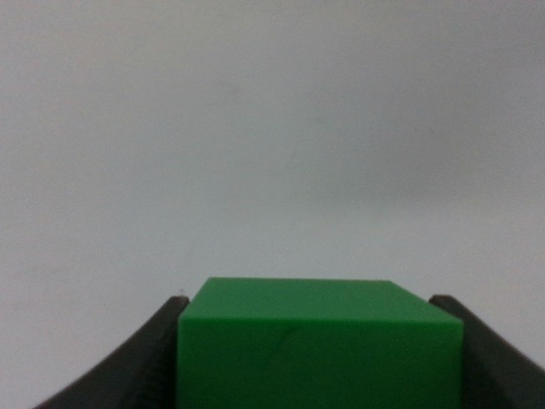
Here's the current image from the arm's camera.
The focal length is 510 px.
Prompt: What's the length of the vector from the surface at (483, 86) to the surface at (215, 160)? Report lengths in inches. Return JSON.
Response: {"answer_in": 4.1}

Prompt: Where along the depth axis is the surface at (186, 98), counting from the camera? Report lengths in inches. Return JSON.
Response: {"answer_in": 7.3}

Prompt: Give me the range from the camera to the surface at (265, 223). Report lengths in inches. Return JSON.
Response: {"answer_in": 7.5}

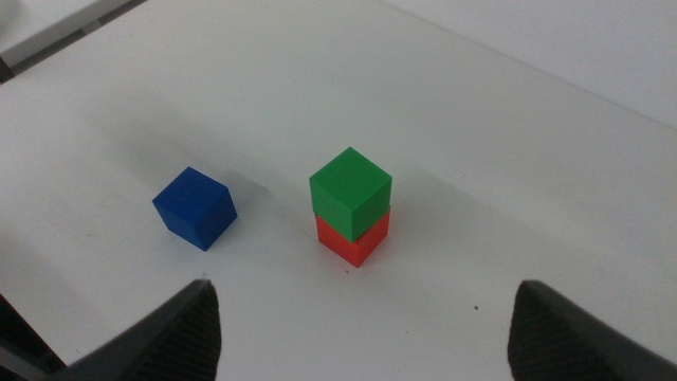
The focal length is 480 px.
Prompt: What's the length of the vector from the surface at (470, 54) to the surface at (372, 251)? Report lengths in inches. Return JSON.
Response: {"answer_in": 13.4}

Prompt: Where along the depth axis is the surface at (345, 104), counting from the camera? Report lengths in inches. Return JSON.
Response: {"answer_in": 23.4}

Prompt: Give me the range from the camera to the surface at (61, 85). Report lengths in inches. Return JSON.
Response: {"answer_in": 24.1}

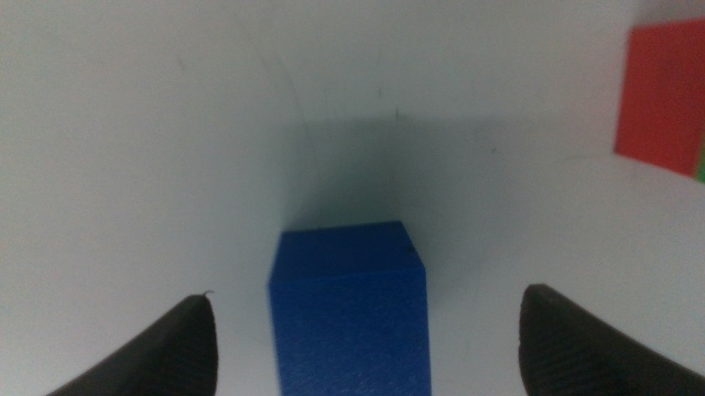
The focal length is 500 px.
Prompt: What's the length of the vector from the surface at (268, 250) to the surface at (430, 309)? Report lengths in inches. Return JSON.
Response: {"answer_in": 2.8}

Prompt: Where along the depth axis is the surface at (306, 143), counting from the camera? Report lengths in inches. Return JSON.
Response: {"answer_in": 7.4}

Prompt: Give me the range from the camera to the surface at (353, 352). Report lengths in inches. Return JSON.
Response: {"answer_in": 6.0}

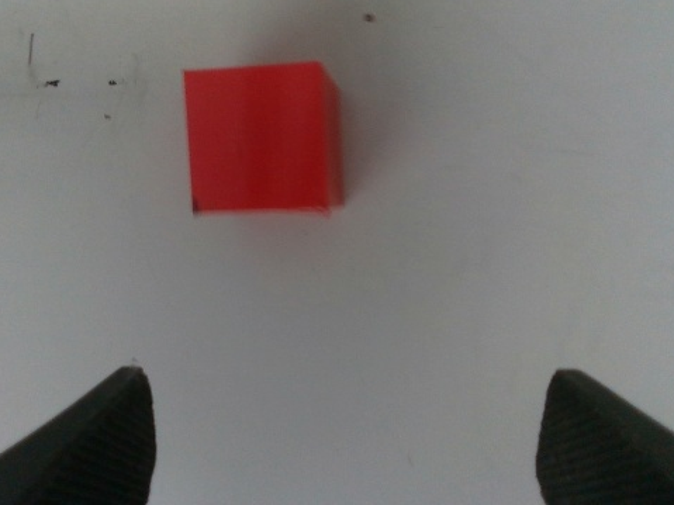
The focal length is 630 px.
Prompt: What's the length of the vector from the surface at (512, 20) to the surface at (612, 432)? Report lengths in inches. Return JSON.
Response: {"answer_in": 7.8}

Prompt: Where along the depth axis is the surface at (448, 201), counting from the camera? Report lengths in inches. Return JSON.
Response: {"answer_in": 10.2}

Prompt: Give me the range from the camera to the surface at (612, 432). Report lengths in inches. Return JSON.
Response: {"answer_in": 3.7}

